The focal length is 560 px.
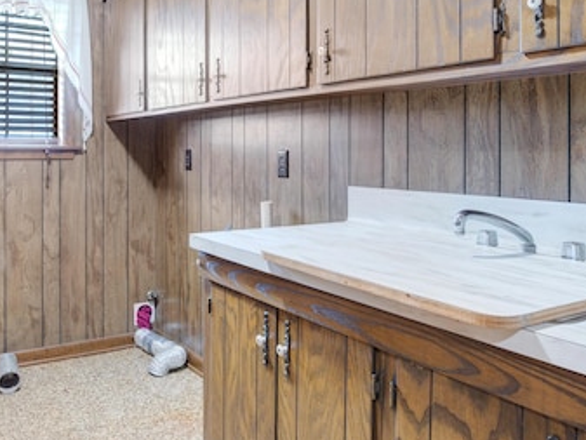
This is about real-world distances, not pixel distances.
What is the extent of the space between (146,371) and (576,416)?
9.11 ft

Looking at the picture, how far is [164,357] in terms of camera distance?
3216 mm

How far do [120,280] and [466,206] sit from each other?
103 inches

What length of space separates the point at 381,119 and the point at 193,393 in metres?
1.81

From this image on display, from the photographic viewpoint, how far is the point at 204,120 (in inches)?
120

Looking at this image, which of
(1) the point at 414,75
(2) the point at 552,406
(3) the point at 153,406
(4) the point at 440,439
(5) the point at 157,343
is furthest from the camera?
(5) the point at 157,343

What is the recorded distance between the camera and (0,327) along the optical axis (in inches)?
129

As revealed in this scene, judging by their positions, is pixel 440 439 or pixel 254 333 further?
pixel 254 333

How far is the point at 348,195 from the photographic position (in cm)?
211

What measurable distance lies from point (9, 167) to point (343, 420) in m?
2.73

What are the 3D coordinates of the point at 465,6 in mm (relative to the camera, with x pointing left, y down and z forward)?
(-394, -496, 1301)

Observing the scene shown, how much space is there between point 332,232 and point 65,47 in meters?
2.36

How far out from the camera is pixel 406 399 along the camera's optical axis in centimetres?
116

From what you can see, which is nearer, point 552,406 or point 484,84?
point 552,406

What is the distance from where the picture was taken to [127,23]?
3087 mm

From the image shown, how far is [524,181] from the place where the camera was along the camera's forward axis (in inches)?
62.0

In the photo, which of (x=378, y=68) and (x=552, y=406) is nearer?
(x=552, y=406)

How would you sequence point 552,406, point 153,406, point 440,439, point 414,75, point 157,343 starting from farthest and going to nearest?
point 157,343
point 153,406
point 414,75
point 440,439
point 552,406

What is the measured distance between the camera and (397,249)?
152 centimetres

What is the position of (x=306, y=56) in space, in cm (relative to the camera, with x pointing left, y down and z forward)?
(-4, -53, 179)

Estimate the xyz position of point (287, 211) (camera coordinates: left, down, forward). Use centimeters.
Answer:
(3, -4, 244)

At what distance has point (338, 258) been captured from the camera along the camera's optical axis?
4.50ft

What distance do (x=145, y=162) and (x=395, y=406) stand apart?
2886 mm
